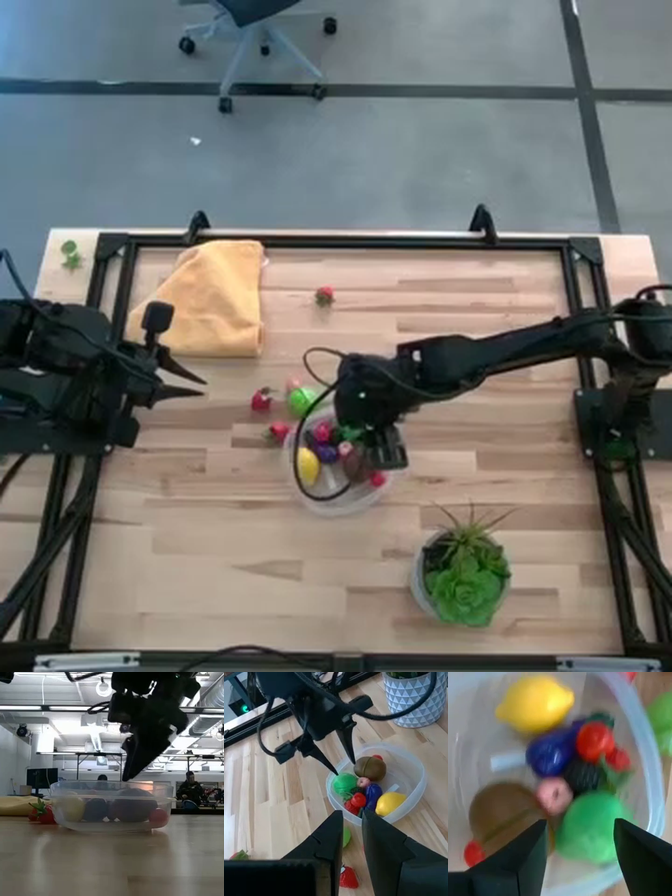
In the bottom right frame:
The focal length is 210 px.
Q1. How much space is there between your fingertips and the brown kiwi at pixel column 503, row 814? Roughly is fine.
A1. roughly 55mm

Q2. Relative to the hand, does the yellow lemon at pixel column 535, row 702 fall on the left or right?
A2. Left for the yellow lemon at pixel column 535, row 702.

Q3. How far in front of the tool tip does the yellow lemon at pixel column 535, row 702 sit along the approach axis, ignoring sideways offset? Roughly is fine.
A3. About 67mm.

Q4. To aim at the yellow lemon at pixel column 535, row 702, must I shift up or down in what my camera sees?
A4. That's a move up.

